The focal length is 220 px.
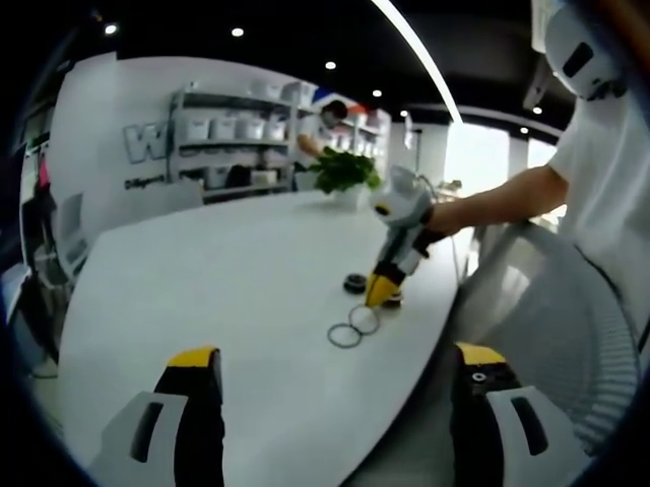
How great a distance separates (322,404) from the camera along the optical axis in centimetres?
17.3

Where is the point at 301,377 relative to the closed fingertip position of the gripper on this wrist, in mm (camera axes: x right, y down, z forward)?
(-37, 80, 86)

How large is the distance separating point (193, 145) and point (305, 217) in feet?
5.881

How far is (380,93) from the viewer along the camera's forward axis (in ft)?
11.677

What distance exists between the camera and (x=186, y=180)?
6.109ft

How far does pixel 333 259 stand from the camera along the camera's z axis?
49.1 centimetres

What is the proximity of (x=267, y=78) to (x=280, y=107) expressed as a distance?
777 mm

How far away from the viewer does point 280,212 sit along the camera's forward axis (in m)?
0.903

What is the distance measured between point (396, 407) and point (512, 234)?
35.5cm

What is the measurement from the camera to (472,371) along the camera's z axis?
0.230 feet

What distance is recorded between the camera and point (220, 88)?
1590 millimetres

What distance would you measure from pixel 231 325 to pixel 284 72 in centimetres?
364.8

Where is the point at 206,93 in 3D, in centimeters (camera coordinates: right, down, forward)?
(-125.6, -155.9, 146.7)

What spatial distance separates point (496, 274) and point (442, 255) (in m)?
0.256

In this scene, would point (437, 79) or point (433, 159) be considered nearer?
point (437, 79)

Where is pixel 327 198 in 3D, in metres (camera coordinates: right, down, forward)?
(-0.029, -0.316, 1.310)

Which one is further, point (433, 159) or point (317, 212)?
point (433, 159)

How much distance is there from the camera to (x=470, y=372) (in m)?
0.070

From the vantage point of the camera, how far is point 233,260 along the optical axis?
0.451 metres

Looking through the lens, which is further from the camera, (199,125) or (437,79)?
(437,79)

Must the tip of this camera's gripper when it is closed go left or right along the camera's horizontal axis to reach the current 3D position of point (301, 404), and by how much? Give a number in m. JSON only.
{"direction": "left", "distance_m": 0.034}

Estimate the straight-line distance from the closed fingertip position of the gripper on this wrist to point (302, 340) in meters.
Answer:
0.158

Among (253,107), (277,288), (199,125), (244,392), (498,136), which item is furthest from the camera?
(498,136)

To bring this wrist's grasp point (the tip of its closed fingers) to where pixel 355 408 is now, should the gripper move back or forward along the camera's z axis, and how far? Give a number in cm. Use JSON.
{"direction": "forward", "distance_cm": 5.4}

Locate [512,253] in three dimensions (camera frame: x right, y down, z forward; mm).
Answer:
(313, 6, 280)

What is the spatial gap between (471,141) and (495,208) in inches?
218.66

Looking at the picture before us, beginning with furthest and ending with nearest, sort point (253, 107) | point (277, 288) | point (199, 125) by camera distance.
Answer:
point (253, 107) > point (199, 125) > point (277, 288)
